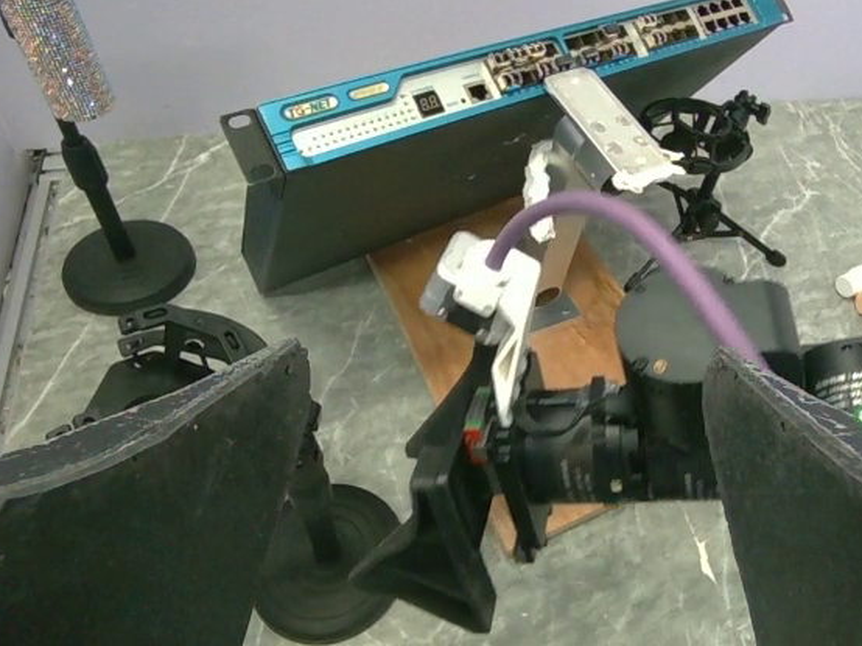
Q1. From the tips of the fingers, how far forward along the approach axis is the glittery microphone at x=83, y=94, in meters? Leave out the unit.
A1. 0.289

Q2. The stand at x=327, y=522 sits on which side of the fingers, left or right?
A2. left

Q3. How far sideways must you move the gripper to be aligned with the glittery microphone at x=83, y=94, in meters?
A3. left 0.296

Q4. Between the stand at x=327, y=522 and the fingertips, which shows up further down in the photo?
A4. the stand at x=327, y=522

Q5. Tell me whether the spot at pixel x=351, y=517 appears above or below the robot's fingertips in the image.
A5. below

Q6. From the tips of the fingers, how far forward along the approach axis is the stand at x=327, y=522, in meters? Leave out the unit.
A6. 0.067

